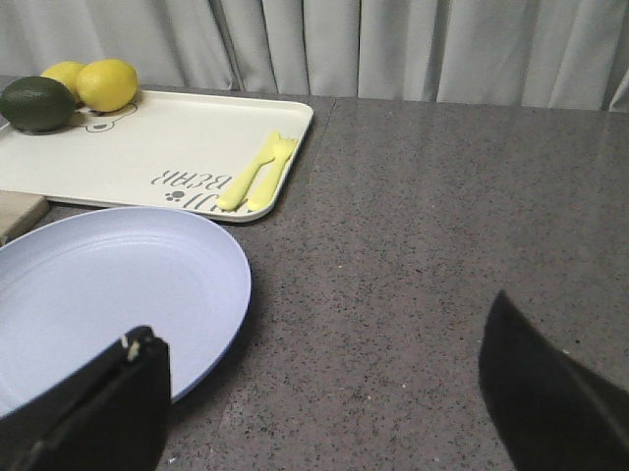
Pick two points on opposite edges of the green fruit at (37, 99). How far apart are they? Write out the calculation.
Physical span ≈ 6.5 cm
Endpoints: (37, 77), (37, 130)
Span in the image = 130 − 77 = 53 px
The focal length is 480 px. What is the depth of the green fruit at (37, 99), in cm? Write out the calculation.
Distance = focal length × physical span / span in the image = 480 × 6.5 / 53 = 58.9 cm
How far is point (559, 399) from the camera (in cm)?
8.2
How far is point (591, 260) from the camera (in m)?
0.424
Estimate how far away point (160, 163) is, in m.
0.561
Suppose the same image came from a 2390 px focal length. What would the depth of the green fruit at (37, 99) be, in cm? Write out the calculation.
Distance = focal length × physical span / span in the image = 2390 × 6.5 / 53 = 293.1 cm
